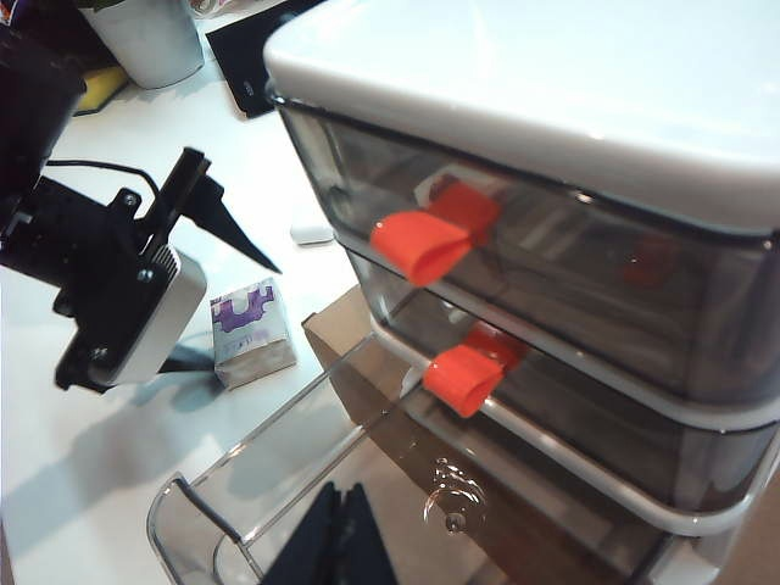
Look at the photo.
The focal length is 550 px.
Projected onto the approach axis, the distance from the fingertips to the small white case near x=311, y=229 comes to 15.0 inches.
The sideways correction needed to align the end effector with the small white case near x=311, y=229 is 2.9 inches to the left.
